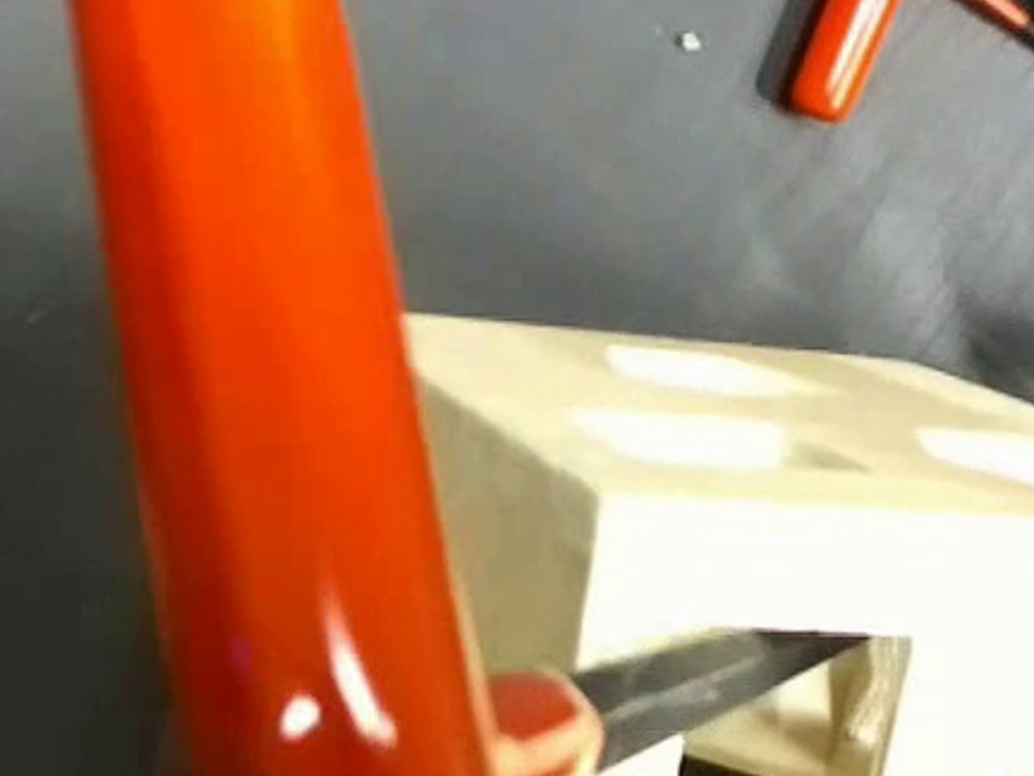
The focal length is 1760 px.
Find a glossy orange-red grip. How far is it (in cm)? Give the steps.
Position in the image: (321, 657)
Opposite edges: (151, 564), (434, 501)
Size in pixels = sqrt((434 - 151)^2 + (564 - 501)^2) = 290 px
True size: about 1.8 cm
Distance = focal length * true size / size in pixels = 1760 * 1.8 / 290 = 10.9 cm
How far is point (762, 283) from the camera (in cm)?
37.5
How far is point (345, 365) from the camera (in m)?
0.11
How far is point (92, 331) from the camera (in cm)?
33.5
